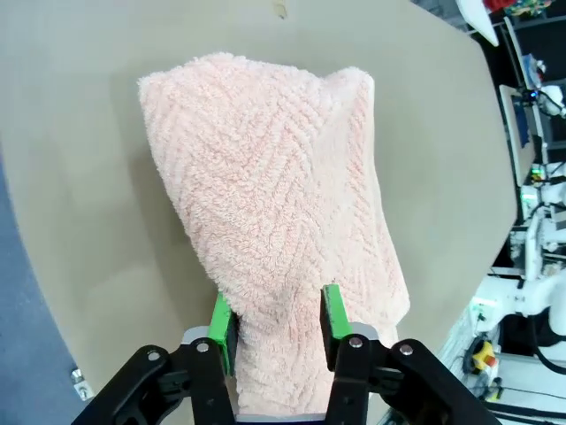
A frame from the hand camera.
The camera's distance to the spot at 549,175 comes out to 1787 millimetres.
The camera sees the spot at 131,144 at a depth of 195 millimetres.
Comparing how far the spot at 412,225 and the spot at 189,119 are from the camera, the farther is the spot at 412,225.
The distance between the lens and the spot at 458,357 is 871 millimetres.
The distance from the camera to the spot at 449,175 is 500 millimetres.
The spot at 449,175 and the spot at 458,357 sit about 707 millimetres from each other.
